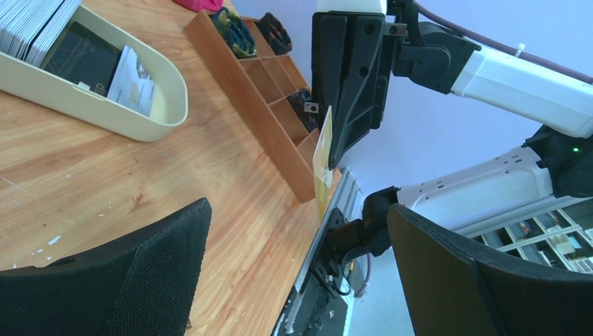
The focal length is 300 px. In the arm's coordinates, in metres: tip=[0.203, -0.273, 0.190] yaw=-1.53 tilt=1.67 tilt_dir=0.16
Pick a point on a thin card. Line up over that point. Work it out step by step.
Thin card: pixel (322, 171)
Going straight down, the gripper lands at: (115, 309)
Gap right in the picture ≈ 0.040 m
Gap up in the picture ≈ 0.074 m
Picture right, in the arm's axes = (cos(yaw), sin(yaw)) = (cos(-1.53), sin(-1.53)) = (0.041, -0.999)
Picture up, in the arm's axes = (-sin(yaw), cos(yaw)) = (0.999, 0.041)
Move = gap right × picture right + gap up × picture up = 0.040 × (0.041, -0.999) + 0.074 × (0.999, 0.041) = (0.076, -0.037) m
Target = tip + move = (0.203, -0.273) + (0.076, -0.037) = (0.279, -0.310) m
Length of the move = √(0.076² + (-0.037)²) = 0.085 m
Lined up before moving (within 0.02 m)? 0.085 ≥ 0.02, so no
